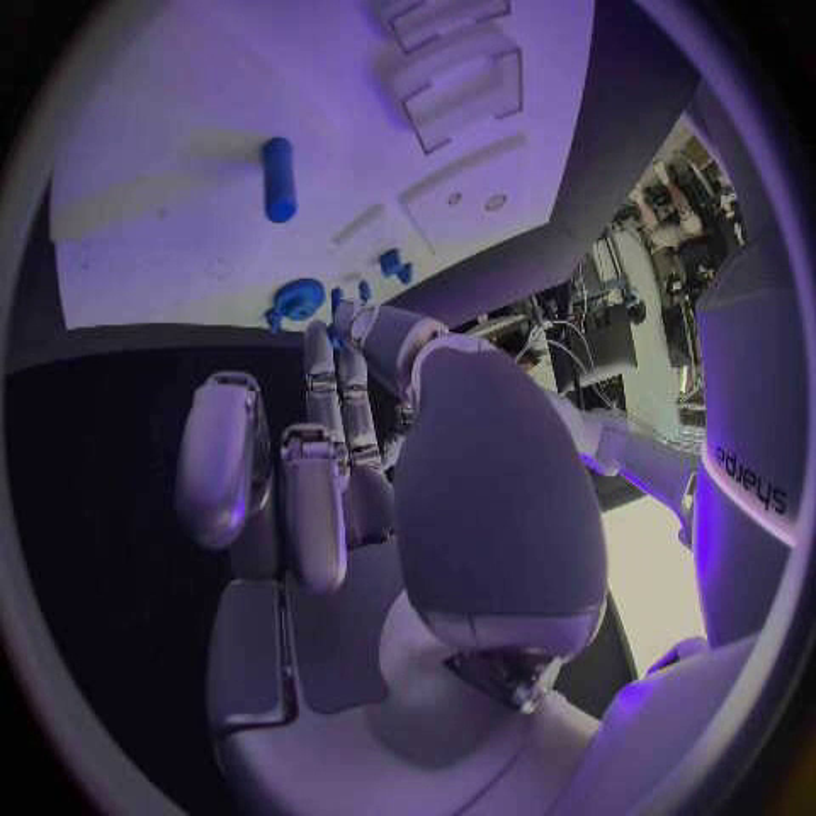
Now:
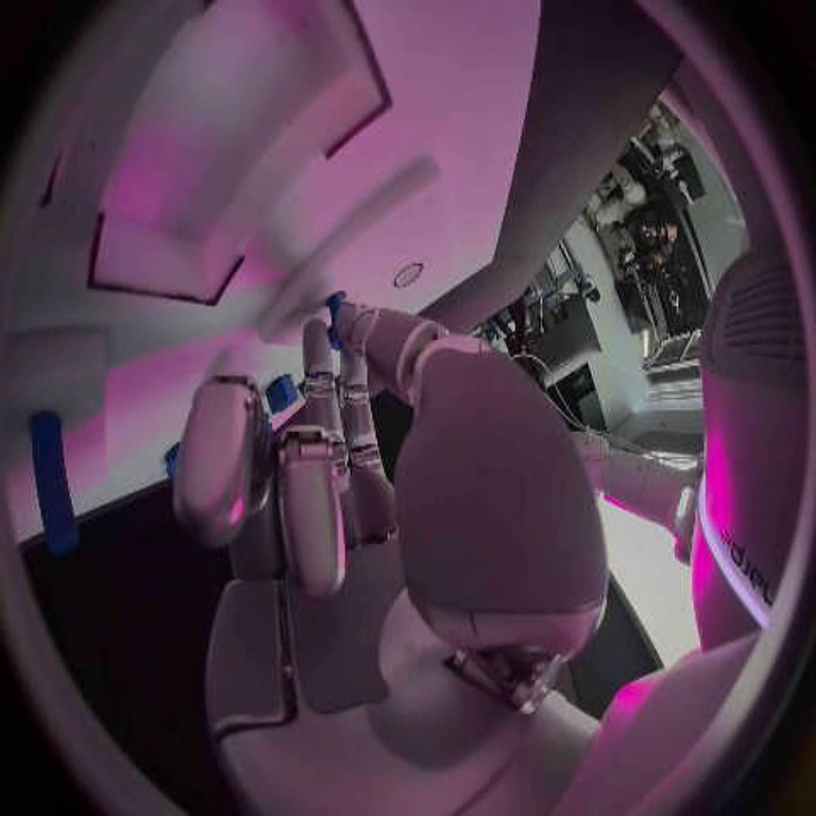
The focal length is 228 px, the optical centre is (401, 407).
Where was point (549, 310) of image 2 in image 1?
[592, 313]
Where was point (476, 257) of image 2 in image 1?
[537, 214]
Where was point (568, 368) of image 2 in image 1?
[603, 374]
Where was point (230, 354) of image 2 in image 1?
[379, 206]
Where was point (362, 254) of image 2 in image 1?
[477, 174]
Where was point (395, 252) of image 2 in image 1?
[492, 182]
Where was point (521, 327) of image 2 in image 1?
[563, 312]
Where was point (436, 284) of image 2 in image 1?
[506, 224]
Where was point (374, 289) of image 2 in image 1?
[473, 204]
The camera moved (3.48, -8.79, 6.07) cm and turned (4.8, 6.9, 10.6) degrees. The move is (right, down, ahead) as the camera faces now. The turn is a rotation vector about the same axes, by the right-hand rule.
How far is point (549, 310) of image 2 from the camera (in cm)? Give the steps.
Match in image 1: (592, 313)
Lens distortion: too large to triangulate
Depth by eye ≈ 124.2 cm
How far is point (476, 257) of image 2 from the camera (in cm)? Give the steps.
Match in image 1: (537, 214)
Lens distortion: too large to triangulate
Depth by eye ≈ 18.6 cm
